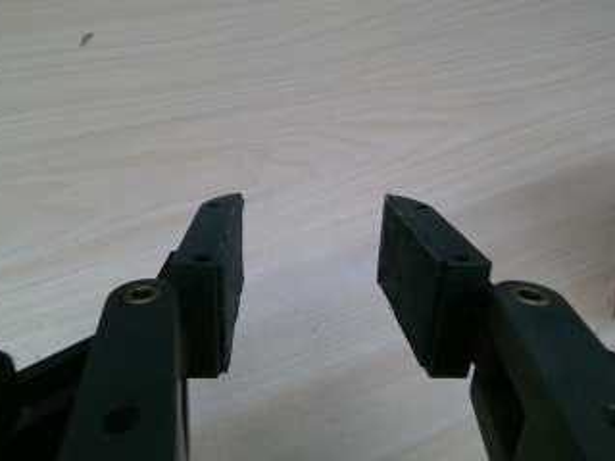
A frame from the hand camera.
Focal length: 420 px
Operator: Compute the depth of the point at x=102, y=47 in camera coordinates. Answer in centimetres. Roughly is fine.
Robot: approx. 25 centimetres
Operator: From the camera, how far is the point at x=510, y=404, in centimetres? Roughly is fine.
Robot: approx. 7 centimetres
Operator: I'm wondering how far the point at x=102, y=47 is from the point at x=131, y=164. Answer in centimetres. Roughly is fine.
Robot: approx. 11 centimetres
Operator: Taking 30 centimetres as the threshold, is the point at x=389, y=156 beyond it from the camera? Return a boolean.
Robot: false
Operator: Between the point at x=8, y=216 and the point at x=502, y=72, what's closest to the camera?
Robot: the point at x=8, y=216
